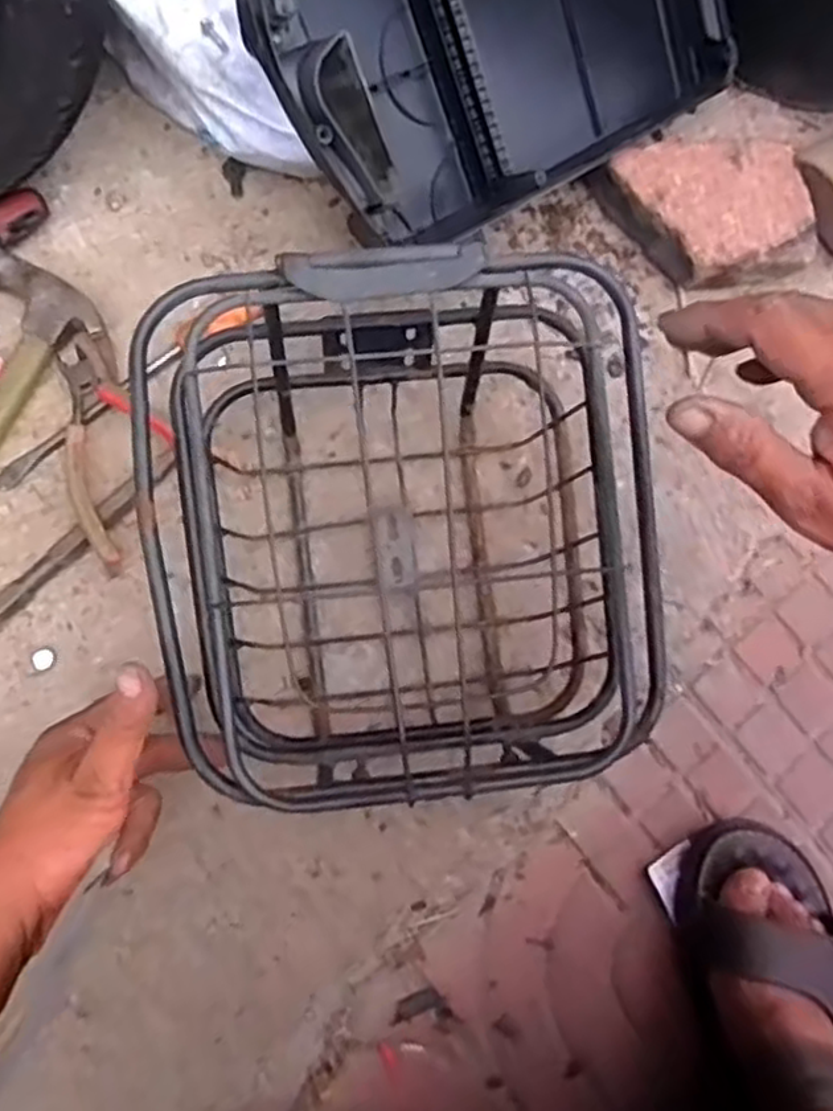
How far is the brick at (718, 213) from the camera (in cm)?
69.0
